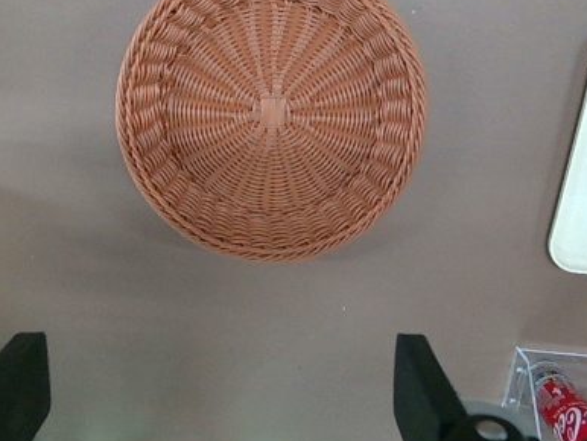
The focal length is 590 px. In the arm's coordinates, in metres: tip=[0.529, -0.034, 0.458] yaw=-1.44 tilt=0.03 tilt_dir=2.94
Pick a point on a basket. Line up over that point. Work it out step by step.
Basket: at (272, 105)
Spot straight below the gripper: (260, 119)
Error right in the image ≈ 0.013 m
Error up in the image ≈ 0.013 m
Image right, in the arm's axes = (cos(yaw), sin(yaw)) = (cos(-1.44), sin(-1.44)) = (0.130, -0.991)
Image up, in the arm's axes = (-sin(yaw), cos(yaw)) = (0.991, 0.130)
Move = error right × image right + error up × image up = 0.013 × (0.130, -0.991) + 0.013 × (0.991, 0.130) = (0.015, -0.011) m
Goal = tip + move = (0.529, -0.034) + (0.015, -0.011) = (0.544, -0.045) m
Length of the move = √(0.015² + (-0.011)²) = 0.019 m
Lined up already (within 0.02 m)? 0.019 < 0.02, so yes
